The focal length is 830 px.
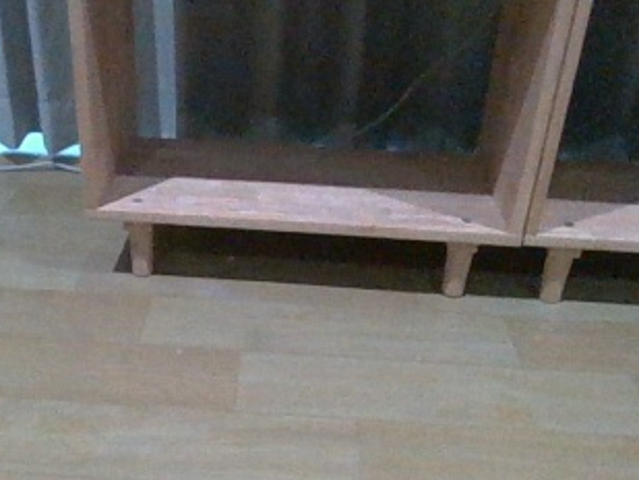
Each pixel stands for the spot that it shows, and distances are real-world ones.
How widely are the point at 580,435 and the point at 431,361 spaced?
0.200 m

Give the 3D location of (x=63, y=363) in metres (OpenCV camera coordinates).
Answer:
(-0.320, 0.153, 0.996)

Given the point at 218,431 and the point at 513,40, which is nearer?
the point at 218,431

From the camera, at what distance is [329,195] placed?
4.145 feet

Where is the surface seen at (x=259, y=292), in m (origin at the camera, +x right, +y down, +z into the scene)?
(-0.087, 0.076, 1.177)

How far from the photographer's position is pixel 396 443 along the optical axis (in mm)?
918

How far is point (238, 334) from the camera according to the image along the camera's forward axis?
3.550ft

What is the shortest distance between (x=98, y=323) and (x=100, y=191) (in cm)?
20.6

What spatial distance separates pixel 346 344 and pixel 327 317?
0.065 meters

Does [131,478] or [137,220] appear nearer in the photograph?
[131,478]

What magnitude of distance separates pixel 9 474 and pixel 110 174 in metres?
0.535

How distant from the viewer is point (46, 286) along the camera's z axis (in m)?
1.153

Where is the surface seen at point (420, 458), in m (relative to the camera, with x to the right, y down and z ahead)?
(0.110, 0.239, 0.901)

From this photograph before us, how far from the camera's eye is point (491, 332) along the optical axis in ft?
3.728

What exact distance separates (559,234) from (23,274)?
0.769 meters

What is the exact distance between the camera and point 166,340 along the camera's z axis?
1.059 meters

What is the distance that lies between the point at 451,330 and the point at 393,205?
0.716 ft

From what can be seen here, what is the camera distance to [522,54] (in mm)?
1183

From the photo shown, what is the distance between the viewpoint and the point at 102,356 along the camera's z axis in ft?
3.333

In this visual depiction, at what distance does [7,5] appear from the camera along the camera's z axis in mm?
1370
